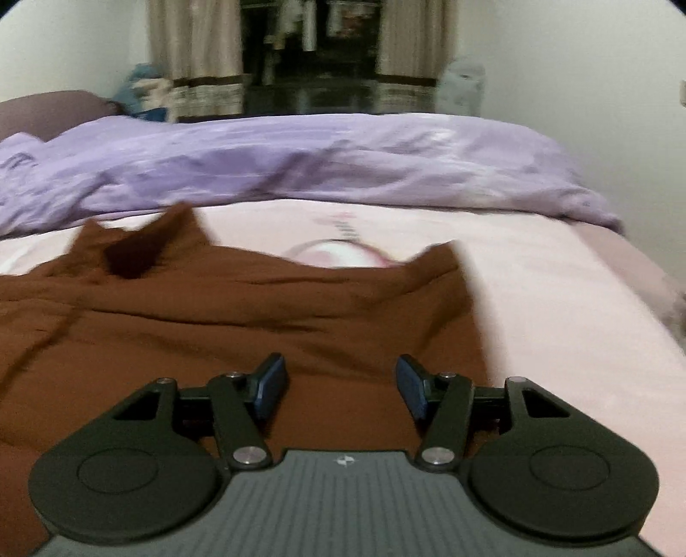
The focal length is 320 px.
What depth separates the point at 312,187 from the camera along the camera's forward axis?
0.435 m

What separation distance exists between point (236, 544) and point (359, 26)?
10.564 feet

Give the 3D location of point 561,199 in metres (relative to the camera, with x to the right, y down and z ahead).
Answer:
(0.355, -0.146, 0.428)

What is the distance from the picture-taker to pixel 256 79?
2529 millimetres

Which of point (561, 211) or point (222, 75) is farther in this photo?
point (222, 75)

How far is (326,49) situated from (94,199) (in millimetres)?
2847

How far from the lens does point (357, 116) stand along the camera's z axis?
2.048 feet

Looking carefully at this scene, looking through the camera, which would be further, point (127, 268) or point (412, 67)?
point (412, 67)

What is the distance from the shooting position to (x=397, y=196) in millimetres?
416

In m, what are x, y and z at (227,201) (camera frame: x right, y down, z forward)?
(-0.177, -0.128, 0.439)

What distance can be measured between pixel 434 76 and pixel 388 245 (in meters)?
2.299

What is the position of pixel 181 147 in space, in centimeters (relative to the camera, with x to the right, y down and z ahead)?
(-34.7, -29.3, 55.7)

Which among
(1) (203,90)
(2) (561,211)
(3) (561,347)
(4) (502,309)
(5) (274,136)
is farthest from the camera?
(1) (203,90)

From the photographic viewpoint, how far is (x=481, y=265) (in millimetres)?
302

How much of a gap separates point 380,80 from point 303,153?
204.1cm

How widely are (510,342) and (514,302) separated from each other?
55mm

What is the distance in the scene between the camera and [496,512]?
0.127ft

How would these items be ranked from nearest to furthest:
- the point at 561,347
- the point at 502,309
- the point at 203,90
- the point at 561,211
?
the point at 561,347
the point at 502,309
the point at 561,211
the point at 203,90

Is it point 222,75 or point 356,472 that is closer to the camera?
point 356,472

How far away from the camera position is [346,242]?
1.099 ft

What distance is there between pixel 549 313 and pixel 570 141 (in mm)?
1332

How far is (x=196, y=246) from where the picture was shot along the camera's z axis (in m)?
0.272

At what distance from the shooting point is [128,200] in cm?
42.3
